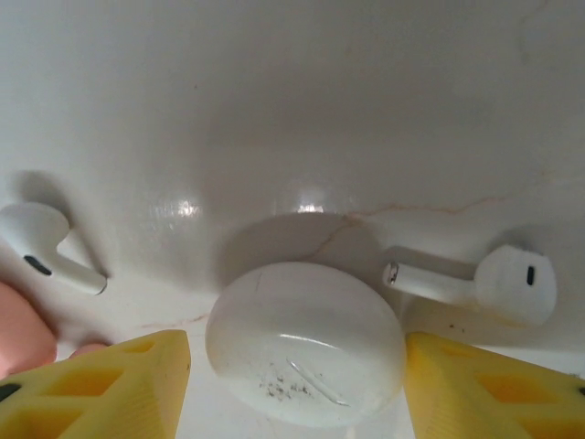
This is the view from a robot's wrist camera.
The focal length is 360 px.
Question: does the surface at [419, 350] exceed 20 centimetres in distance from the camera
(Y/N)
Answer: N

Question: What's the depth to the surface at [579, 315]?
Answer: About 8 centimetres from the camera.

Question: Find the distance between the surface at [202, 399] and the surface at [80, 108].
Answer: About 11 centimetres apart.

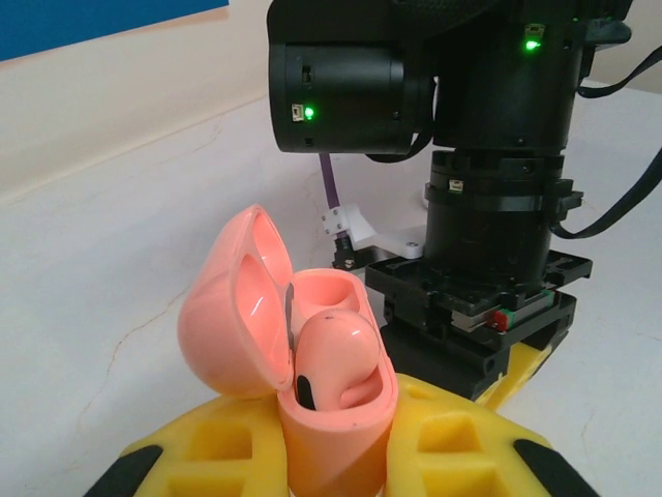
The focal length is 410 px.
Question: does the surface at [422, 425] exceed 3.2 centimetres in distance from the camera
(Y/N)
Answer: Y

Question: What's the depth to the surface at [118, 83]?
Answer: About 52 centimetres from the camera.

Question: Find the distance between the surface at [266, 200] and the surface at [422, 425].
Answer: About 38 centimetres apart.

